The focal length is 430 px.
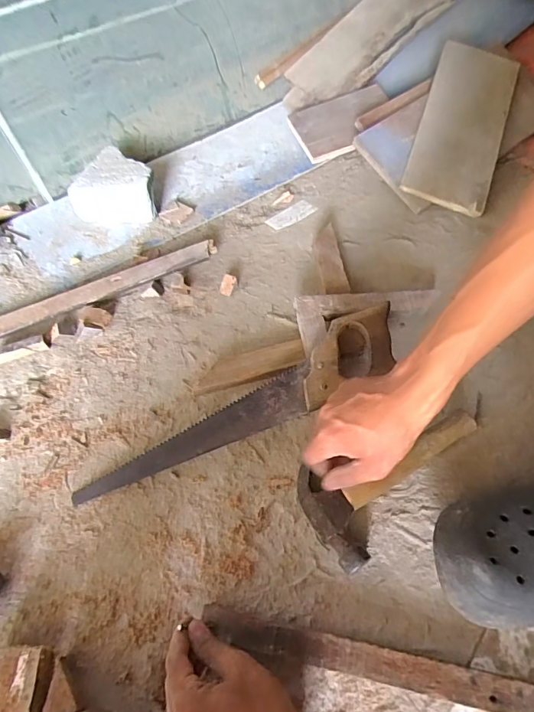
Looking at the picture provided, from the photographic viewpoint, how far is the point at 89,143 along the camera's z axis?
788 mm

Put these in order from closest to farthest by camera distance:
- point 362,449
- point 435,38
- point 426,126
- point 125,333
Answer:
point 362,449, point 125,333, point 426,126, point 435,38

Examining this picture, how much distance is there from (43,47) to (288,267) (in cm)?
58.1

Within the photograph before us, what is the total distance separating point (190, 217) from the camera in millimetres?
741

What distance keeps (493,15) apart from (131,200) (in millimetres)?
868

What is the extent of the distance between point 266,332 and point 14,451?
0.356 metres

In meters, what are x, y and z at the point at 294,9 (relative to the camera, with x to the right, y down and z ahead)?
(0.062, -0.789, 0.972)

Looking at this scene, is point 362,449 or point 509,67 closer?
point 362,449

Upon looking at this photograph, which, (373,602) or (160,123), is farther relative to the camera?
(160,123)

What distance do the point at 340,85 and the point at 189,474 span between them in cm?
83.5

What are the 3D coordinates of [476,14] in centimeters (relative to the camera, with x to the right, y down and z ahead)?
(44.7, -72.8, 91.2)

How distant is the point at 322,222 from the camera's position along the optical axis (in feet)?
2.345

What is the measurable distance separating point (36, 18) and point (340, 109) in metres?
0.553

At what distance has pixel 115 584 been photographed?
44.2 cm

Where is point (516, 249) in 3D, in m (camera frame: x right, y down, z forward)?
(0.186, -0.079, 0.318)

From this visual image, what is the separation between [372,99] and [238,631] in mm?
931

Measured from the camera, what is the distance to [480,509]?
406 mm

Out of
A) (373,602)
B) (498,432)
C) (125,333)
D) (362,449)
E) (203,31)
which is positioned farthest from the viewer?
(203,31)

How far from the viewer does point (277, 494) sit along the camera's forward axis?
47.9cm

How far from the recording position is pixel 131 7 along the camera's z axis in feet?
2.528

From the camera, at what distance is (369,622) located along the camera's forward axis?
1.340 ft

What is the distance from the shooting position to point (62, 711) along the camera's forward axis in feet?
1.219

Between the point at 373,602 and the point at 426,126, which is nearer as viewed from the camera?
the point at 373,602
